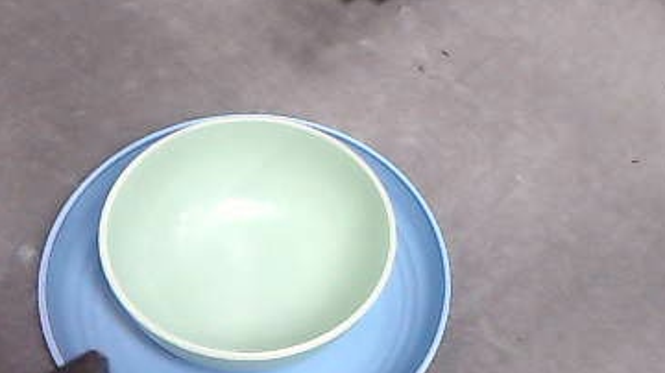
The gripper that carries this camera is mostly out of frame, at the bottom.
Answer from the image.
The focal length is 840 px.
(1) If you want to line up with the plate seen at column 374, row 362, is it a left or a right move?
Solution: Aligning the TCP with the plate seen at column 374, row 362 requires a shift to the left.
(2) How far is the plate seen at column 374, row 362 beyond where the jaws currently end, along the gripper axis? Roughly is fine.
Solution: Measured along the approach axis, the fingertips are short of the plate seen at column 374, row 362 by 25 cm.
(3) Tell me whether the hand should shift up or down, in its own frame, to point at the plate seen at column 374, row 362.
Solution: To aim directly at the plate seen at column 374, row 362, the end effector must shift, in its own frame, down.
